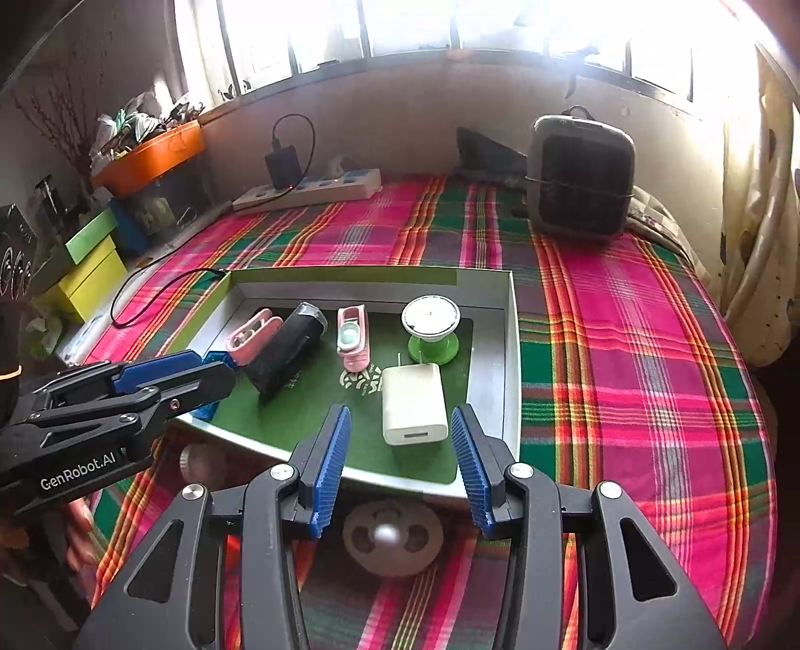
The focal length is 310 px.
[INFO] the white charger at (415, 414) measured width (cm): 3.2
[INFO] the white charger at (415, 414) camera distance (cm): 15.1
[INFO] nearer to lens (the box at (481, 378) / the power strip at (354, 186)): box
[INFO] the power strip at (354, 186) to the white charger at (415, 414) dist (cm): 36.2
